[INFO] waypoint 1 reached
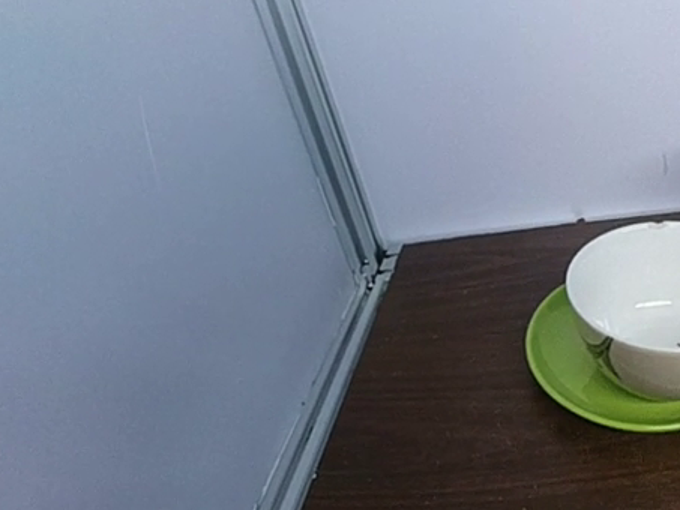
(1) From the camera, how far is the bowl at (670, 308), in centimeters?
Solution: 25.8 cm.
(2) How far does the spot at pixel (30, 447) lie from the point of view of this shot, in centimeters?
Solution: 18.2 cm.
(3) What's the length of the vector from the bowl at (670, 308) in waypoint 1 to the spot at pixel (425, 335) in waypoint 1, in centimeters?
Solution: 17.4 cm.
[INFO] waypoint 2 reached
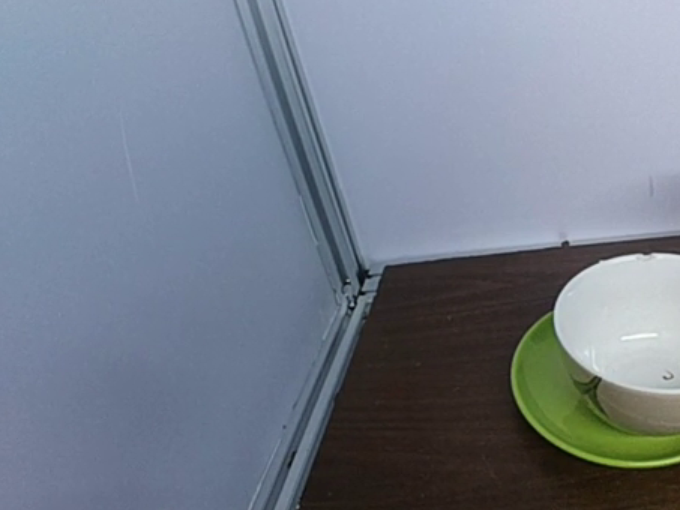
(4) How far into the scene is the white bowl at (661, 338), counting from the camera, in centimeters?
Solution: 25.8 cm.
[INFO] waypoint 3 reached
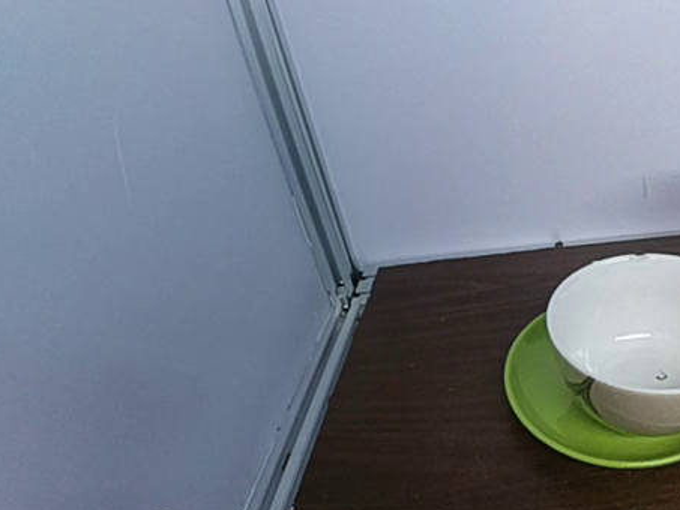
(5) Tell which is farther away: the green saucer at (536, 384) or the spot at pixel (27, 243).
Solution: The green saucer at (536, 384).
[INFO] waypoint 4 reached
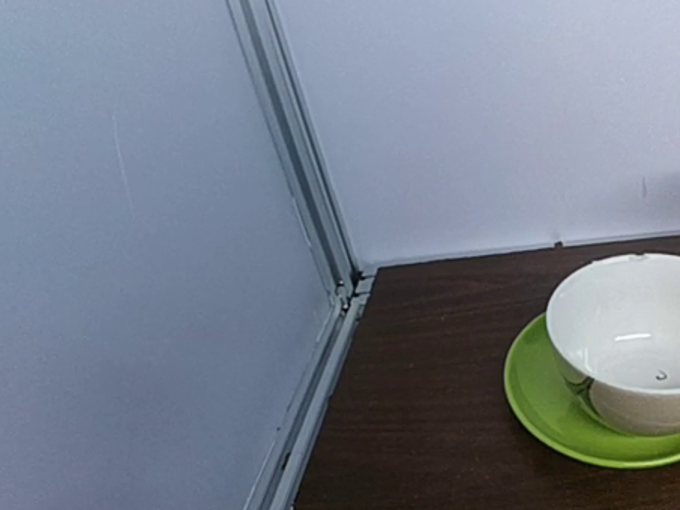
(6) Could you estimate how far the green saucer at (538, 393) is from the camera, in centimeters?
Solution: 27.1 cm.
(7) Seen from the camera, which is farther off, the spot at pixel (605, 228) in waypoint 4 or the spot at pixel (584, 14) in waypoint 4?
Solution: The spot at pixel (605, 228) in waypoint 4.
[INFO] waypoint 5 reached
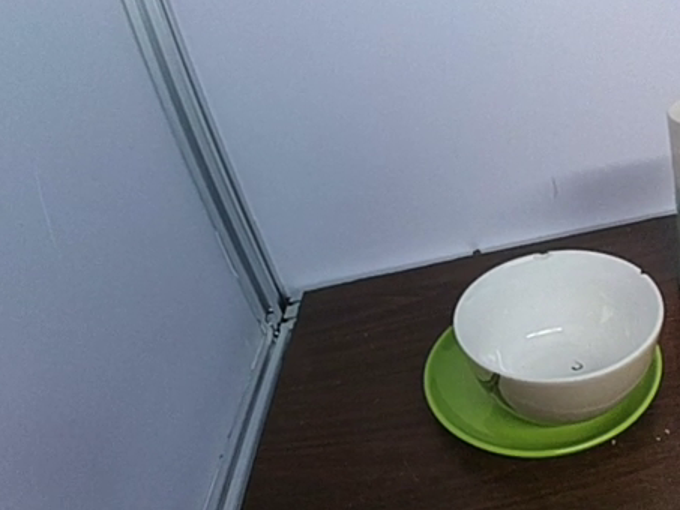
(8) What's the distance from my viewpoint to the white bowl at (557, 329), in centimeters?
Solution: 29.8 cm.
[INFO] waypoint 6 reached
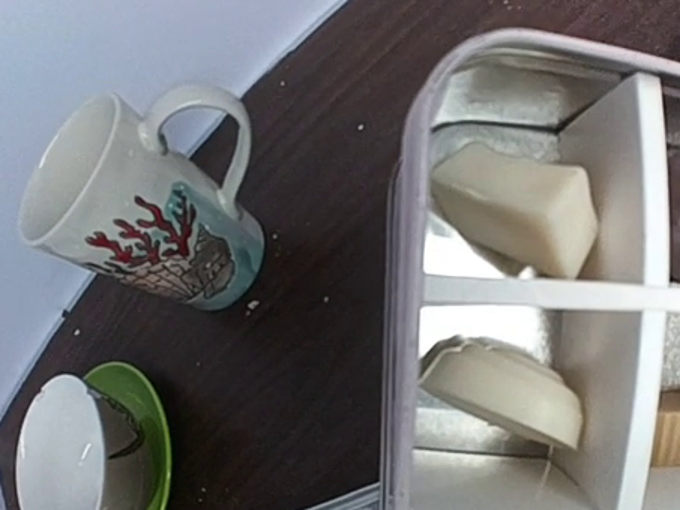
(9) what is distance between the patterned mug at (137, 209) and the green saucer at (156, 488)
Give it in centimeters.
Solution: 17.6 cm.
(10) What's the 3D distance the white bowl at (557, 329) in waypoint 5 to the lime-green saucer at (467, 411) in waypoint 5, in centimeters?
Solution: 8.0 cm.
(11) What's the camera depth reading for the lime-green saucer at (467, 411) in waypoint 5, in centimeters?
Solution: 28.1 cm.
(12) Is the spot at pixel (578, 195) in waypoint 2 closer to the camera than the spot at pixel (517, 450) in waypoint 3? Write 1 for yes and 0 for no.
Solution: 0
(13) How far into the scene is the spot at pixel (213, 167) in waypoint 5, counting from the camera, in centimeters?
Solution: 47.4 cm.
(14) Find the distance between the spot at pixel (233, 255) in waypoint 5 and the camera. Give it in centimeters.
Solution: 49.8 cm.
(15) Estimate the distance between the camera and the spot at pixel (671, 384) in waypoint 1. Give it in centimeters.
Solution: 19.4 cm.
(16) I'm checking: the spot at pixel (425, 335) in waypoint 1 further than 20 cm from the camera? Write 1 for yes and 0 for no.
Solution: 1
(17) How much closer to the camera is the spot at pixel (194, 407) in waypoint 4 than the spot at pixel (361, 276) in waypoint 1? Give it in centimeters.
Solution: 22.1 cm.
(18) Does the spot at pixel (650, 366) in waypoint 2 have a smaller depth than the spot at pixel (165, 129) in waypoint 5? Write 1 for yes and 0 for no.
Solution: 1
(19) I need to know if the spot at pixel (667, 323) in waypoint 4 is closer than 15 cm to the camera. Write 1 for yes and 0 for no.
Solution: 0
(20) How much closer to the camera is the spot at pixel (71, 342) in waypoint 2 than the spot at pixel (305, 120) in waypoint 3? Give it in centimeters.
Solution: 25.0 cm.
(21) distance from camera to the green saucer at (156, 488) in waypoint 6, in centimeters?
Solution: 28.5 cm.
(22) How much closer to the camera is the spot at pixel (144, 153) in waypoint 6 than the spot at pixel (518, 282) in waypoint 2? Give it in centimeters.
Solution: 16.1 cm.
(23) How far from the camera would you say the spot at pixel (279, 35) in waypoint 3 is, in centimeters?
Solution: 43.7 cm.
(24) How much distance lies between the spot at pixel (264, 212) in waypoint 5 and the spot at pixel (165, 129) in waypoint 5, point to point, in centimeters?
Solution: 13.5 cm.
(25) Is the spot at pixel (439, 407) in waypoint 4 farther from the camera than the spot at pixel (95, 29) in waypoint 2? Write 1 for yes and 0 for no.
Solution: 1
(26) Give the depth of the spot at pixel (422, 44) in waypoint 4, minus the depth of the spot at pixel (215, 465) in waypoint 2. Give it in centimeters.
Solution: 11.7 cm.
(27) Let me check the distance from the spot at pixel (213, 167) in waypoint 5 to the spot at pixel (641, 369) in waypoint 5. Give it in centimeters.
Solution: 40.2 cm.
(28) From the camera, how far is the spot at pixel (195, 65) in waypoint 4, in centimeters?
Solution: 35.2 cm.
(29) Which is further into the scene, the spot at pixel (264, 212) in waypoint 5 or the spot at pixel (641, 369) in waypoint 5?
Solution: The spot at pixel (264, 212) in waypoint 5.
